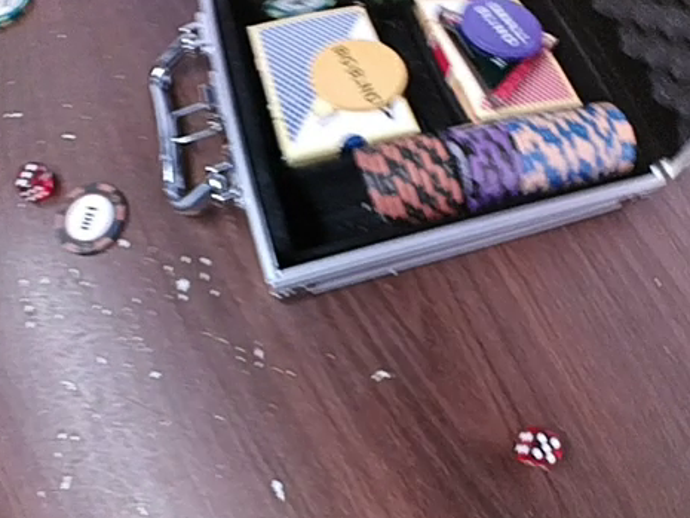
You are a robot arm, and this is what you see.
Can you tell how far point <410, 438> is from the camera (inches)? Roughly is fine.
The depth is 8 in.
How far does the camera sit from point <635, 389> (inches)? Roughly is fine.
Estimated at 9 in.
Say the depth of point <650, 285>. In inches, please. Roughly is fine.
Depth: 9 in.
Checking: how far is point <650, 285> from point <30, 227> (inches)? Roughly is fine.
Straight line: 13 in.
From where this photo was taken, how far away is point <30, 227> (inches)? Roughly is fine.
Estimated at 9 in.
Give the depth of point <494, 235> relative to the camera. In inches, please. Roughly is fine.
Estimated at 9 in.
